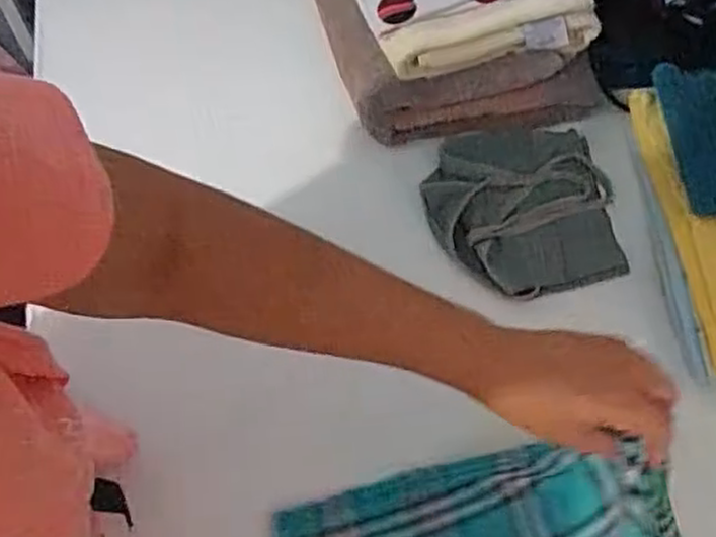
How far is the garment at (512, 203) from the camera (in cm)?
68.7
